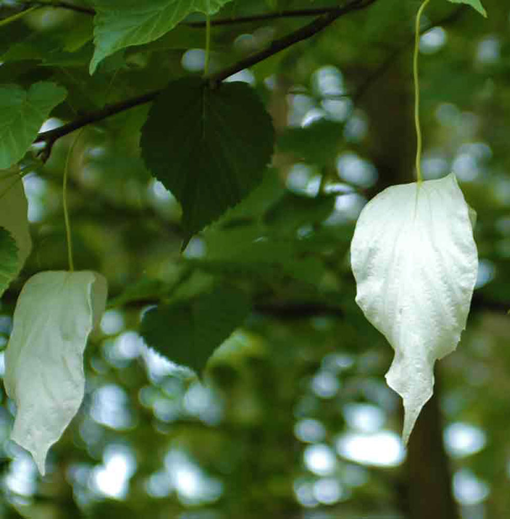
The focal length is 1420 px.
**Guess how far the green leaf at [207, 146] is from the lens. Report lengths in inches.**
Approximately 37.2 in.

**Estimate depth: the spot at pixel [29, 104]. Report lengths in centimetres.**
The camera is 87.9 cm from the spot at pixel [29, 104].

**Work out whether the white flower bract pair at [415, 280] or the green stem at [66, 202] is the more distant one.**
I'd go with the green stem.

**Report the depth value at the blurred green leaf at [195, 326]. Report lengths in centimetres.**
Looks like 119.0 cm.

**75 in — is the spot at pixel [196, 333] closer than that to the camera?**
Yes.

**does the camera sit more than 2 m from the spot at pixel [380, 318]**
No.

